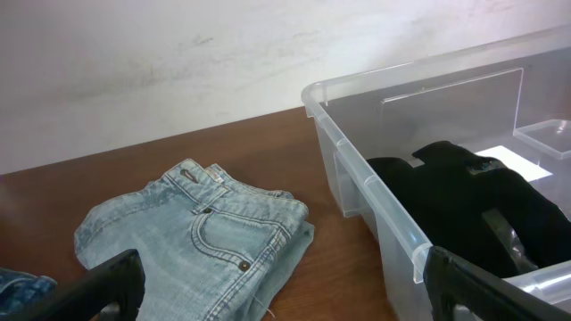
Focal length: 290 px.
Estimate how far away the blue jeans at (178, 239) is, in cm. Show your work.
True size ≈ 25.7 cm
Edges: (75, 239), (311, 239)
Size in the image = 311 − 75 = 236 px
Depth = focal length × true size / size in the image = 290 × 25.7 / 236 = 31.6 cm
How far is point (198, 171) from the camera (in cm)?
37.7
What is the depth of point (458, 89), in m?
0.366
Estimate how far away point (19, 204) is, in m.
0.495
